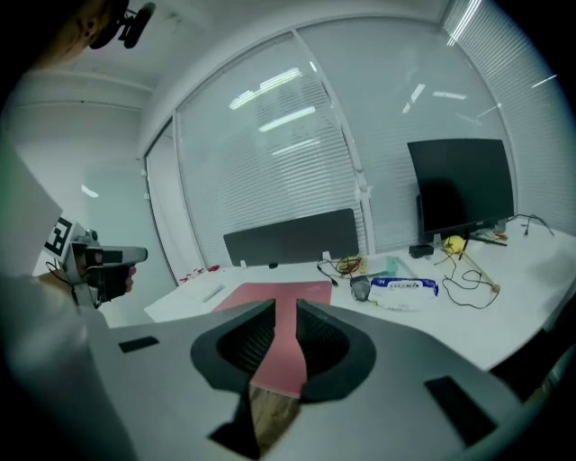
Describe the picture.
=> A wide-angle view past a gripper's dark fingers shows a white table with a pink surface, a black screen, cables and small items, in front of large windows with blinds, while another handheld device is visible at the left.
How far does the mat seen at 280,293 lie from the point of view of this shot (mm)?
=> Estimated at 503 mm.
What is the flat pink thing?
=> A mat on the table
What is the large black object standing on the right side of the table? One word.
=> Monitor
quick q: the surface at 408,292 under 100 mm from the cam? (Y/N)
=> N
